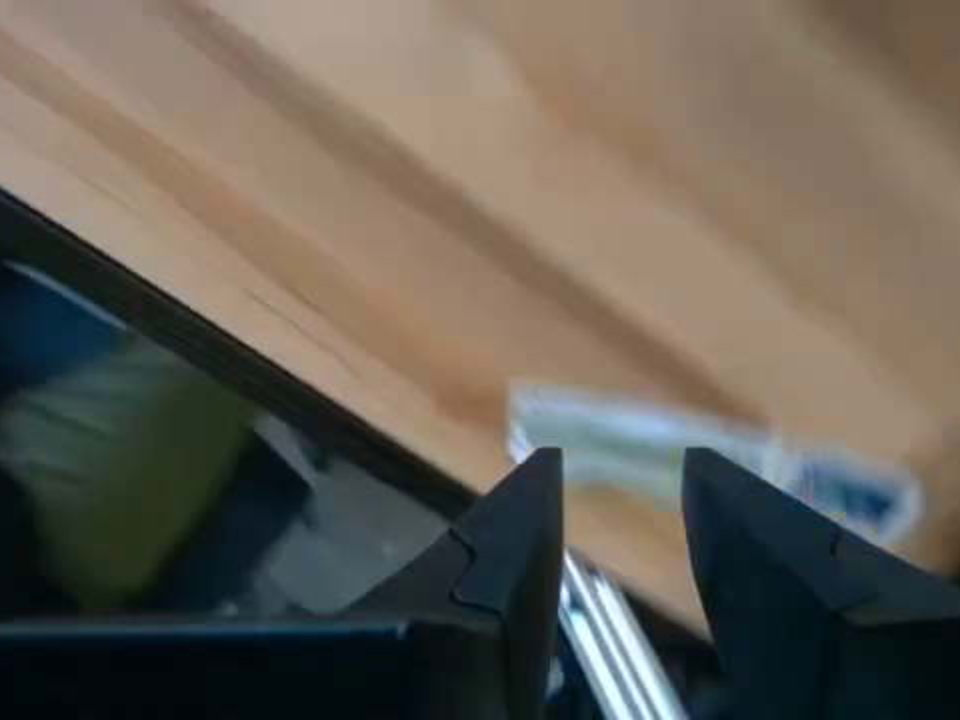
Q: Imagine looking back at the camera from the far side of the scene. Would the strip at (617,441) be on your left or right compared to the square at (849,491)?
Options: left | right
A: right
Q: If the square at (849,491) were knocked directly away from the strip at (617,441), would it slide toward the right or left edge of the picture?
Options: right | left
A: right
